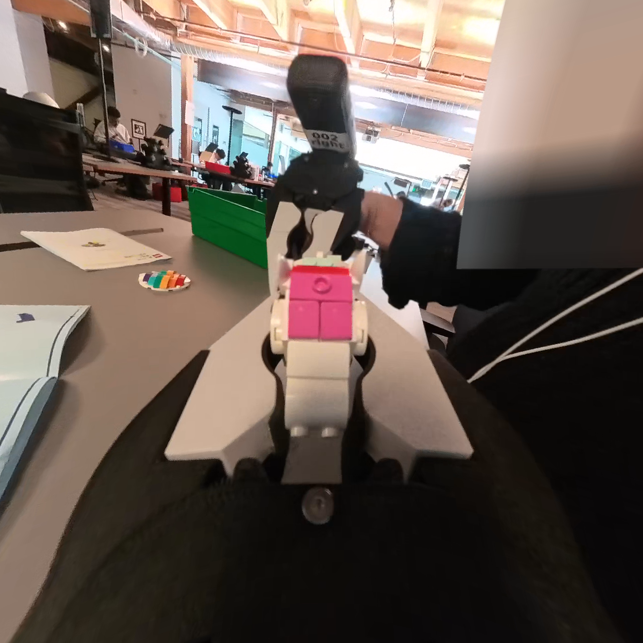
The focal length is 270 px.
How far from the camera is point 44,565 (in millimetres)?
118

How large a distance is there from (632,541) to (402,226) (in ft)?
1.001

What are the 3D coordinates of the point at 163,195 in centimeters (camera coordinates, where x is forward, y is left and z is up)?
(322.2, 188.2, 150.2)

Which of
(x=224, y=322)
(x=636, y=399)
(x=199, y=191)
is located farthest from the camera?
(x=199, y=191)

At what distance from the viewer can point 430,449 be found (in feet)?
0.209

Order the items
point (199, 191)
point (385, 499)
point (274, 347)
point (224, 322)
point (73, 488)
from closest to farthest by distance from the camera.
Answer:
point (385, 499) → point (274, 347) → point (73, 488) → point (224, 322) → point (199, 191)

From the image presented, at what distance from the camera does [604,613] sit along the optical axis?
4.2 centimetres

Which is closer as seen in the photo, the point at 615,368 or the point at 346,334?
the point at 346,334

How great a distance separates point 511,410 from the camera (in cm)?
17.9

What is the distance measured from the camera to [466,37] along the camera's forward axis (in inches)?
160.21

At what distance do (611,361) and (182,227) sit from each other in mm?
764

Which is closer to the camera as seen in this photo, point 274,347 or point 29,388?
point 274,347

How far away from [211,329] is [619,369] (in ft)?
1.056

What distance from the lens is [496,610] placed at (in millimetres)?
39

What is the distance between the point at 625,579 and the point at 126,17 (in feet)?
25.757

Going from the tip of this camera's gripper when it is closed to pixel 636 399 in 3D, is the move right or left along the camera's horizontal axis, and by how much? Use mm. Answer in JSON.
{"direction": "right", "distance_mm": 137}

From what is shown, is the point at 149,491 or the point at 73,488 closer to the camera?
the point at 149,491

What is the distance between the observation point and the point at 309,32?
4.831m

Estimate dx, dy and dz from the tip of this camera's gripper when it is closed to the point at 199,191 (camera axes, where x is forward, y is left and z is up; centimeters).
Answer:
(41.2, 25.5, 25.6)

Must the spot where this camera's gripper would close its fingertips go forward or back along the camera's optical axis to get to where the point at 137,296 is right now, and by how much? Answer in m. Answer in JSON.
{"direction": "forward", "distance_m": 0.181}

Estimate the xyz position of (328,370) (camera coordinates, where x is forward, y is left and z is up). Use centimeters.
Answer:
(7.3, -0.2, -1.3)

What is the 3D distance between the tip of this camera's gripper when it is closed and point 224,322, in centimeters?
21.3

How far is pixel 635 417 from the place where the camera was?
0.115m

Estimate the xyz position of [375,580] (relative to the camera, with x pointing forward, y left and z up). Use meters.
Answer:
(0.042, -0.008, -0.040)

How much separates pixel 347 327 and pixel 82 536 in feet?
0.219

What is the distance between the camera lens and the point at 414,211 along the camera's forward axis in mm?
332

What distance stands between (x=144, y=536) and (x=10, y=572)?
0.139 meters
